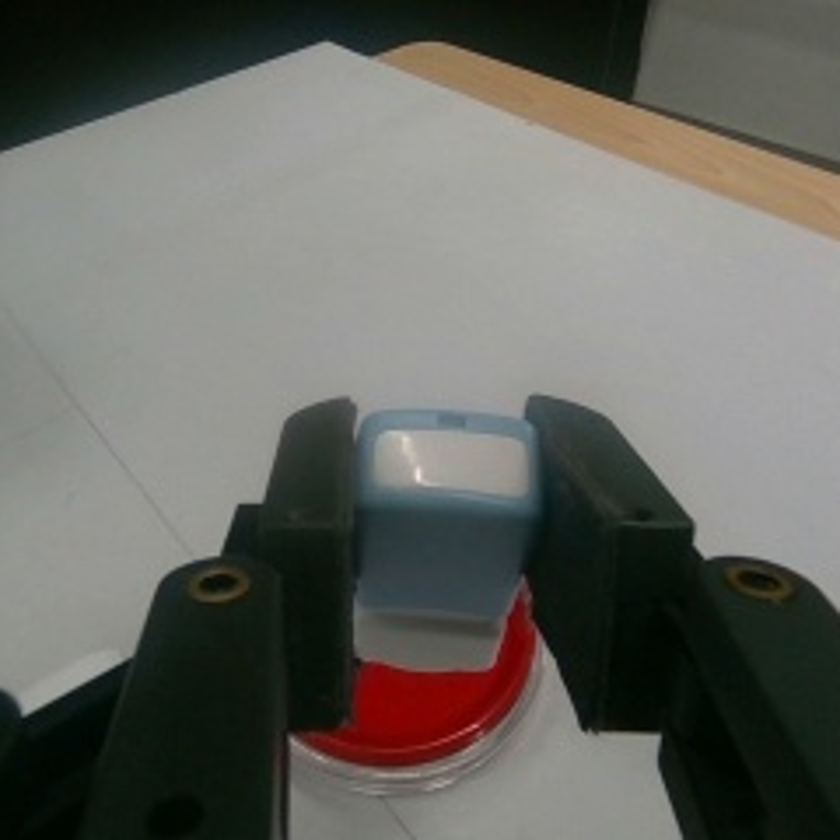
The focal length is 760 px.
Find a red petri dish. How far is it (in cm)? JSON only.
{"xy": [421, 719], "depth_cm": 17.9}
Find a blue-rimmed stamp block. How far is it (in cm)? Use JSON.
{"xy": [439, 502], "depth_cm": 8.6}
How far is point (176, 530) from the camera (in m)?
0.242
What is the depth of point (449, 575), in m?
0.092
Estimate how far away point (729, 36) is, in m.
1.472
